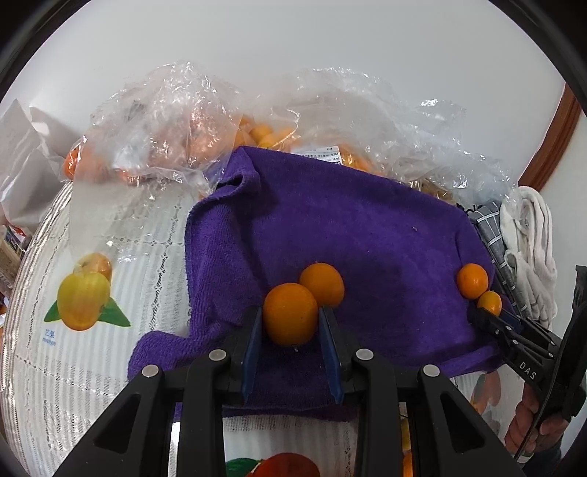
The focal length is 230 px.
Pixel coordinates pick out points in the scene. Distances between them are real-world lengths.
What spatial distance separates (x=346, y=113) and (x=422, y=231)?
0.17 meters

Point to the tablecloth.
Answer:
(52, 251)

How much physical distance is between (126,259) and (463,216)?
1.331 ft

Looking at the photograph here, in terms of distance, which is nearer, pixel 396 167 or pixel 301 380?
pixel 301 380

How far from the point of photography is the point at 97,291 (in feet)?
0.39

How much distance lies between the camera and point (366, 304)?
6.59 inches

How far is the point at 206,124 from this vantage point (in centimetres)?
18.0

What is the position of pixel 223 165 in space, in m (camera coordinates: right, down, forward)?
(-0.056, -0.075, 0.175)

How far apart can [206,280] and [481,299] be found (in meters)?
0.27

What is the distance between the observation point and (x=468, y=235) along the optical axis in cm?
24.7

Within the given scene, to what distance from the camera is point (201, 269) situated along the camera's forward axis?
12.0 cm

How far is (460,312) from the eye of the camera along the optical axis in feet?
0.61

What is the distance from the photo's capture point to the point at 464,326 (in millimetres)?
178

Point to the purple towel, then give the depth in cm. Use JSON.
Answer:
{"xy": [349, 228], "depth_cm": 21.4}

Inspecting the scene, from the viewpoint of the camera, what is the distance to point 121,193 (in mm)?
174

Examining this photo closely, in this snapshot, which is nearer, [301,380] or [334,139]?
[301,380]

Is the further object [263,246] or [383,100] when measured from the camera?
[383,100]

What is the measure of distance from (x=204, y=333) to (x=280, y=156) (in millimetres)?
173

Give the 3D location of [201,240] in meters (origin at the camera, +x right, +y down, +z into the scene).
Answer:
(-0.054, -0.009, 0.132)
